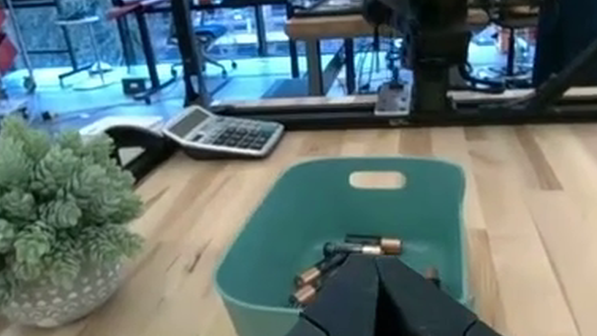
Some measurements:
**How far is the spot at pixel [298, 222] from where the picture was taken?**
43 cm

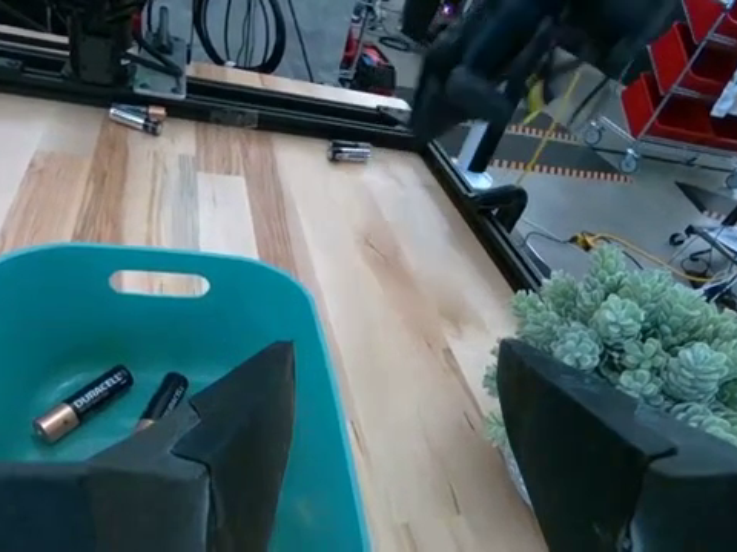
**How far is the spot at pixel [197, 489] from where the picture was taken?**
6 cm

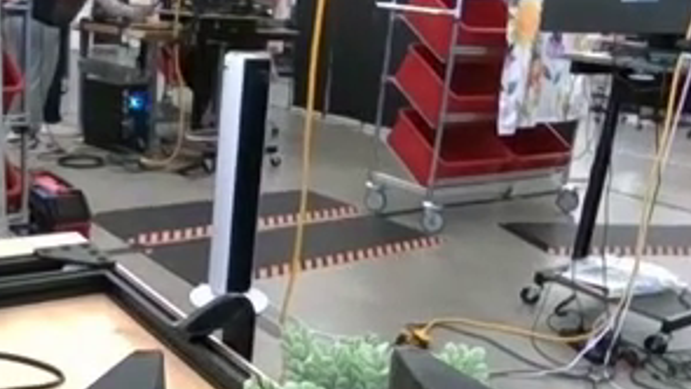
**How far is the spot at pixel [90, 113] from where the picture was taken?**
501 cm

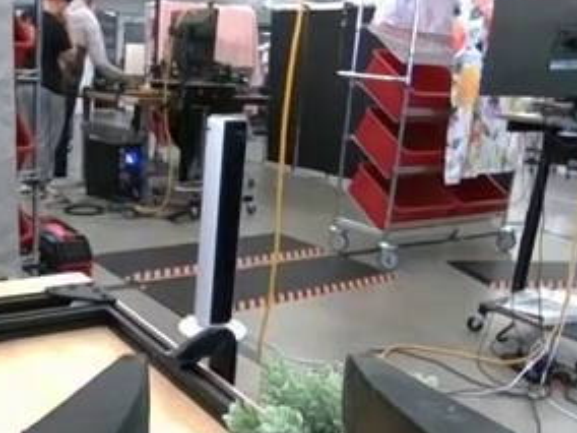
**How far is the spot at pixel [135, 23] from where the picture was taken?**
533 cm

